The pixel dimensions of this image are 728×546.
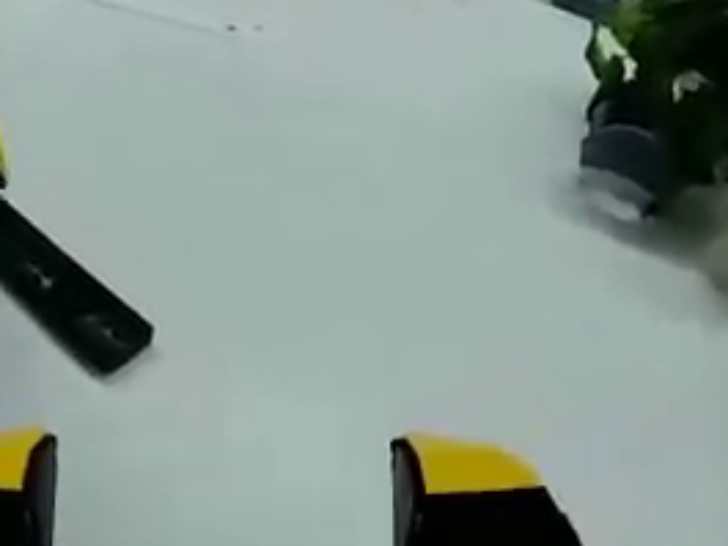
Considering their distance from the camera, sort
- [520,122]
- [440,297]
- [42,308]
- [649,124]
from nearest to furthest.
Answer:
[42,308] < [440,297] < [649,124] < [520,122]

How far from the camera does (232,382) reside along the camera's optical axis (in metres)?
0.295

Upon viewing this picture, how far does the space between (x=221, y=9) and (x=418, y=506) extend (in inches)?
26.24

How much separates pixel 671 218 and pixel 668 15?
7.91 inches

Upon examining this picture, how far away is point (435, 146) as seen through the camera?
515 millimetres

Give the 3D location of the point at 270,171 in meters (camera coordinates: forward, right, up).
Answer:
(0.427, -0.070, 0.076)

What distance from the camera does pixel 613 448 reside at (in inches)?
12.96

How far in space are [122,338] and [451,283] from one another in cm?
21.7

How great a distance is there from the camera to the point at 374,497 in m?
0.272

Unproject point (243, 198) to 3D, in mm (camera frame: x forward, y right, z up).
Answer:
(397, -84, 52)

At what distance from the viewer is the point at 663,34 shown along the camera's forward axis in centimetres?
49.3

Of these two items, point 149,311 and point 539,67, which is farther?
point 539,67

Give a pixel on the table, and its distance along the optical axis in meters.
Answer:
(449,262), 0.408 meters

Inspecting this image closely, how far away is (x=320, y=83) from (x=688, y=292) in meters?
0.403

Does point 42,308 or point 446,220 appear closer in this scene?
point 42,308

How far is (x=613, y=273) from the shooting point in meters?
0.453

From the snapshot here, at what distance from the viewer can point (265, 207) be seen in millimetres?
396

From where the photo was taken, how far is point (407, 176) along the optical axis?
18.48 inches
